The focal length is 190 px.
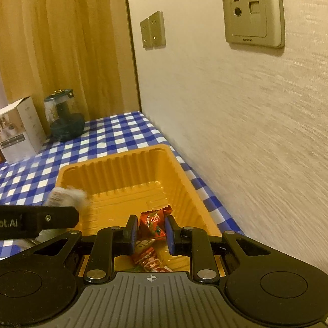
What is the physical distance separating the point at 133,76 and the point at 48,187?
49.5cm

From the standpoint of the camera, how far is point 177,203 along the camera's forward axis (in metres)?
0.287

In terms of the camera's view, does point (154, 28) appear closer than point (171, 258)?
No

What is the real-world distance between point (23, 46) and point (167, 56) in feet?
1.719

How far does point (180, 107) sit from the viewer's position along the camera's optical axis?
0.387m

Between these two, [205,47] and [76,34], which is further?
[76,34]

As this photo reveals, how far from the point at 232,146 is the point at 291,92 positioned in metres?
0.128

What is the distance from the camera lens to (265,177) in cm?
20.0

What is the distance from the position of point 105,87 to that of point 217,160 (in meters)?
0.528

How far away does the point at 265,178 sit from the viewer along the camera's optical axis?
7.87 inches

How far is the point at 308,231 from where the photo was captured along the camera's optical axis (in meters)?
0.143

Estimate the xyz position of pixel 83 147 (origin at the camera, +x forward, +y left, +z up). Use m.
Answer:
(0.522, 0.238, 0.052)

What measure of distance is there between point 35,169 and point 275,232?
572 millimetres

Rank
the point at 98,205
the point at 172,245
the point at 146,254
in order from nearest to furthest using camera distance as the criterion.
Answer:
1. the point at 172,245
2. the point at 146,254
3. the point at 98,205

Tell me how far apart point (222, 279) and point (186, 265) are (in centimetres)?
19.5

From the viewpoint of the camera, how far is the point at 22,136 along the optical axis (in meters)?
0.470

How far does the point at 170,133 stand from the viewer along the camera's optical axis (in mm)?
491

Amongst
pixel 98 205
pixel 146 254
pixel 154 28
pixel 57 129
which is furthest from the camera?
pixel 57 129

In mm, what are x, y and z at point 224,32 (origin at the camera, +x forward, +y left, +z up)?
(186, -78, 164)

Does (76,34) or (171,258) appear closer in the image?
(171,258)

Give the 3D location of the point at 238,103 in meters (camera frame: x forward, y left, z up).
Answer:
(0.215, -0.094, 0.075)

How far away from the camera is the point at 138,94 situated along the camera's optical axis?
698 mm

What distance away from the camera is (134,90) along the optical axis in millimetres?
683
